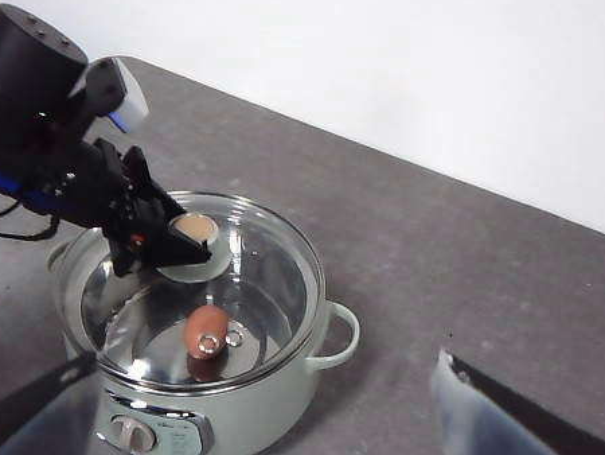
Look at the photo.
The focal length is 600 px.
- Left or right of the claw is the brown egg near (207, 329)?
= left
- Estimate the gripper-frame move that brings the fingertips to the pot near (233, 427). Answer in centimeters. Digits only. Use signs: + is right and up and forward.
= [-3, -25, 30]
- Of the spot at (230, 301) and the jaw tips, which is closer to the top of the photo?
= the spot at (230, 301)
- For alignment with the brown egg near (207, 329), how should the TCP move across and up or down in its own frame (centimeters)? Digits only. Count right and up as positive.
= [-6, -20]
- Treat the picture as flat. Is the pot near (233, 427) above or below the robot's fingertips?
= below
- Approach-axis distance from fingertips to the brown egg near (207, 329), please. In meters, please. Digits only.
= 0.39
